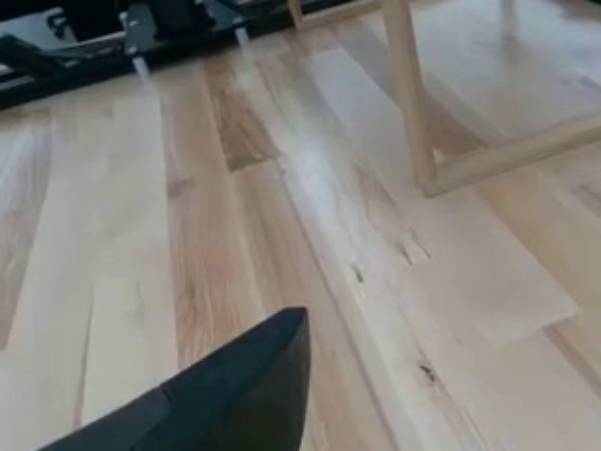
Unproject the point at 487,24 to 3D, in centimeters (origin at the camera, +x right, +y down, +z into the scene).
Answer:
(17.8, -19.1, 58.4)

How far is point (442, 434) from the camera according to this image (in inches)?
9.29

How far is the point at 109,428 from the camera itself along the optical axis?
0.069m

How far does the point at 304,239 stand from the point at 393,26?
0.418 ft

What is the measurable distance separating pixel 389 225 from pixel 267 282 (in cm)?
7.5

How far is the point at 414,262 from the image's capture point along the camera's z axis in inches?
12.74

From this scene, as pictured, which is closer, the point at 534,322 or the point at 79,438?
the point at 79,438

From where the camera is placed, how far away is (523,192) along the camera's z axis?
350 mm

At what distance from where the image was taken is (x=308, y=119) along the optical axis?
50.5 centimetres

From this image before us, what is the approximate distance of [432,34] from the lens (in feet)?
1.947

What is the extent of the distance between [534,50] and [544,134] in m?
0.162

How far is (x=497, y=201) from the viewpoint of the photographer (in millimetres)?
347

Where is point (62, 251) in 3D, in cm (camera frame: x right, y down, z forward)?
(-14.9, 1.6, 43.3)

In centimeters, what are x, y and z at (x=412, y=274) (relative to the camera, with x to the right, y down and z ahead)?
(5.7, 2.5, 31.7)

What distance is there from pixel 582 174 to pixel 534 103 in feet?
0.342

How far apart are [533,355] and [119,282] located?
0.239m

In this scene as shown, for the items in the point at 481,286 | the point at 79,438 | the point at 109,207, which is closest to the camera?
the point at 79,438

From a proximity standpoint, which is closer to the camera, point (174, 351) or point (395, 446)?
point (395, 446)

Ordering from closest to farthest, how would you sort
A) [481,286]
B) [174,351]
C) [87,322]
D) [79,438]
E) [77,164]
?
[79,438]
[481,286]
[174,351]
[87,322]
[77,164]

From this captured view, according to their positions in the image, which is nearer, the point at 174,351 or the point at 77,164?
the point at 174,351

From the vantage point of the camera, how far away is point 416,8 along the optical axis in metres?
0.668

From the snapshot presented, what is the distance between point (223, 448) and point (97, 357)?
11.06 inches

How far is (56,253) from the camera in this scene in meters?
0.432
